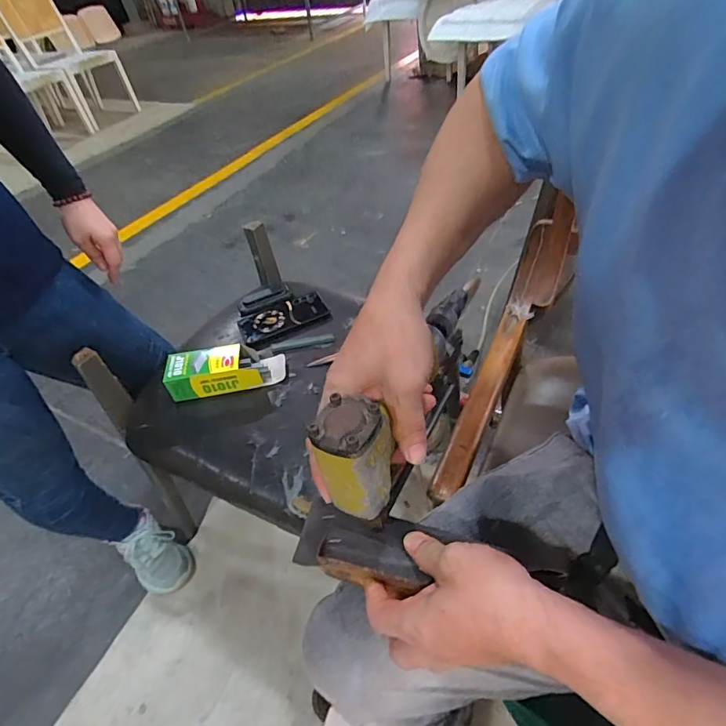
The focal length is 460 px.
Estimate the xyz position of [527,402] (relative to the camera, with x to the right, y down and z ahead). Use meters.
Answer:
(0.263, 0.063, 0.741)

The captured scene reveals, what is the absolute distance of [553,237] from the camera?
710 mm

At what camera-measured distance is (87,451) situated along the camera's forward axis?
126.5 cm

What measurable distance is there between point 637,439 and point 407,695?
316mm

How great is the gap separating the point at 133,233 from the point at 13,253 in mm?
1832

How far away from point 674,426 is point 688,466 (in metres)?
0.024

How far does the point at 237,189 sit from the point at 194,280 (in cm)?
85.4

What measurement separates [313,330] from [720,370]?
0.681 meters

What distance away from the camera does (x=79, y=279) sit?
0.701 metres

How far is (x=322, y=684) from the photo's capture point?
0.430m

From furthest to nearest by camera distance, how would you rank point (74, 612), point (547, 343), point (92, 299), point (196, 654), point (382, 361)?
point (547, 343) → point (74, 612) → point (196, 654) → point (92, 299) → point (382, 361)

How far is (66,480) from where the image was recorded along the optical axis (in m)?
0.794

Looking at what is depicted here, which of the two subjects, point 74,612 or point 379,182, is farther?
point 379,182

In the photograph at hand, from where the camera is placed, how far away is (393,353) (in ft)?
1.110

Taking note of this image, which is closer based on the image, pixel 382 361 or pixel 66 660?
pixel 382 361

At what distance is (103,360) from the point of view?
2.416ft

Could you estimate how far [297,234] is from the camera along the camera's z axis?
6.750 ft

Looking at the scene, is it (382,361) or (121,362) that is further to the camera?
(121,362)

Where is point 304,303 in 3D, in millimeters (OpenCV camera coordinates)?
(-112, -115, 885)

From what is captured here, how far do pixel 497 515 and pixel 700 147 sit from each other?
34.6 cm

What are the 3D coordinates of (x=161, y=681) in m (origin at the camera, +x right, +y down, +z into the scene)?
(-0.384, 0.608, 0.884)

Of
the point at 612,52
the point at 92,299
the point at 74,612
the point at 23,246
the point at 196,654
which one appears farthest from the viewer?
the point at 74,612

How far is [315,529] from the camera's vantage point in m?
0.412
